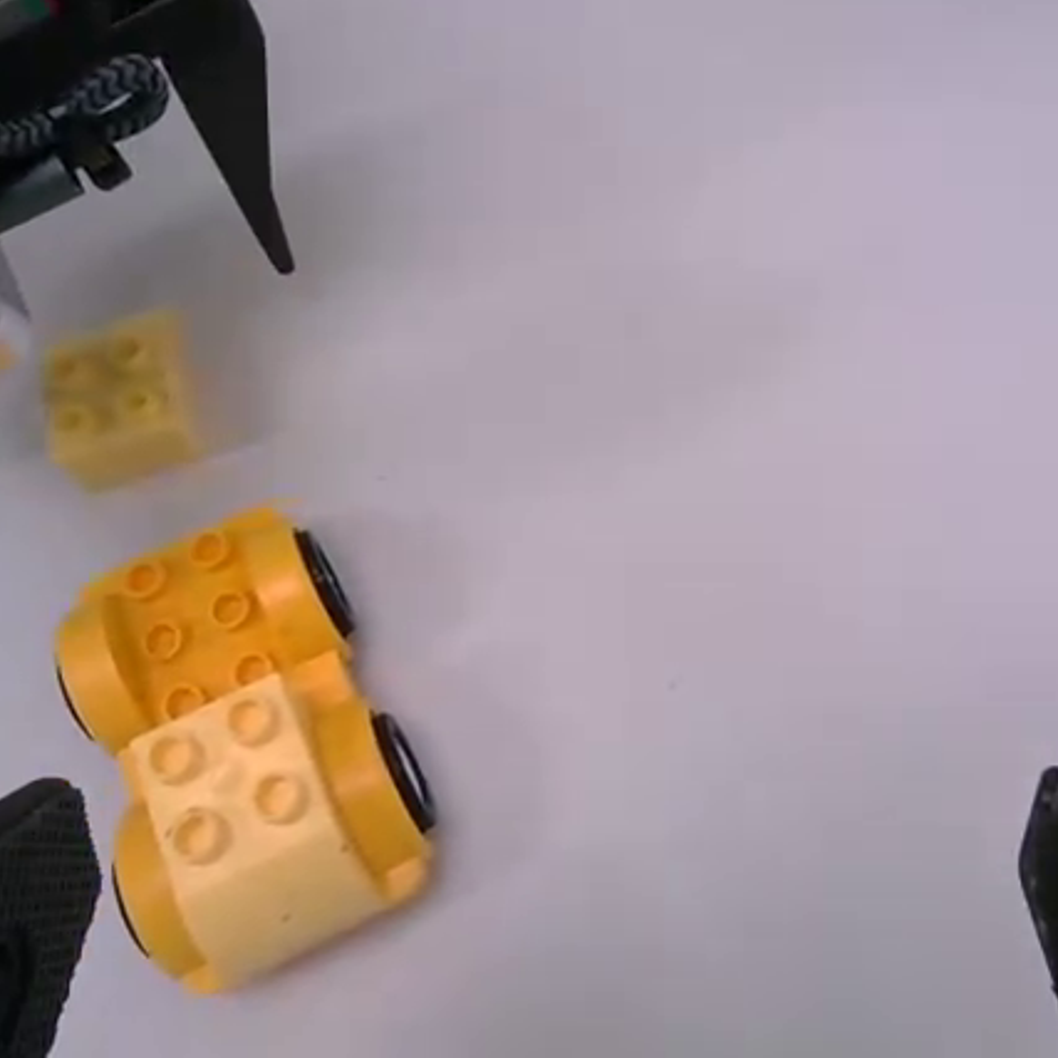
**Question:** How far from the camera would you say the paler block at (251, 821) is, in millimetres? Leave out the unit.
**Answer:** 178

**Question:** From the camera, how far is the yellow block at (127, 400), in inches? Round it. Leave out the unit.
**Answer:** 10

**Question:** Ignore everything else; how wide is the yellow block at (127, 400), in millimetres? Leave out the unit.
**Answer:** 36

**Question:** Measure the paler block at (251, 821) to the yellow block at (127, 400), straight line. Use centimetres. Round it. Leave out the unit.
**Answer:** 12

